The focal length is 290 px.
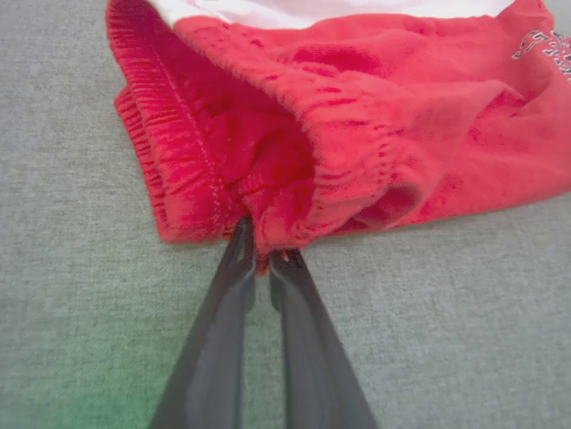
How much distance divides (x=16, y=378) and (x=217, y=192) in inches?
3.13

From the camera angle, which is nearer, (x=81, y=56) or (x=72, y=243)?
(x=72, y=243)

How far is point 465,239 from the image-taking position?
12.7cm

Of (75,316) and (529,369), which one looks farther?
(529,369)

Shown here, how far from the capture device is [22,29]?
116 mm

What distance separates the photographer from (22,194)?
3.47 inches

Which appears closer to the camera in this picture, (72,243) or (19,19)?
(72,243)

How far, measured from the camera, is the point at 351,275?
0.11 meters

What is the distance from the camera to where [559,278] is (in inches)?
5.23

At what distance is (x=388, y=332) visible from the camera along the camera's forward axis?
105 millimetres

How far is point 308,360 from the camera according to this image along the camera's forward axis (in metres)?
0.06

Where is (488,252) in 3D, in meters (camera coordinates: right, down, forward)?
(0.082, 0.015, 0.128)

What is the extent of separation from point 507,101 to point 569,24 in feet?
0.63

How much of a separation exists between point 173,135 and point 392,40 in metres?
0.11

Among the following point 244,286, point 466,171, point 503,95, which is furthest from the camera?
point 503,95

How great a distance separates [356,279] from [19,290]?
0.11 metres

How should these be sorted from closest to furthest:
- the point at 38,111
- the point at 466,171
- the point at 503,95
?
1. the point at 38,111
2. the point at 466,171
3. the point at 503,95

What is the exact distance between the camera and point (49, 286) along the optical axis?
8.1 centimetres

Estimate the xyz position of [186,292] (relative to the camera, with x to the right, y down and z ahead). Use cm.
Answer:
(-3.2, 2.5, 9.1)

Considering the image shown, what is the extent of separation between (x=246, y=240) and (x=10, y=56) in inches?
5.29

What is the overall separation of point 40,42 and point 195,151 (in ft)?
0.32

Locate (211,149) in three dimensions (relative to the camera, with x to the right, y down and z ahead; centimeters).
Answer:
(-2.7, -2.4, 10.3)

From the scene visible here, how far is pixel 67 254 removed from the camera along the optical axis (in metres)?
0.09
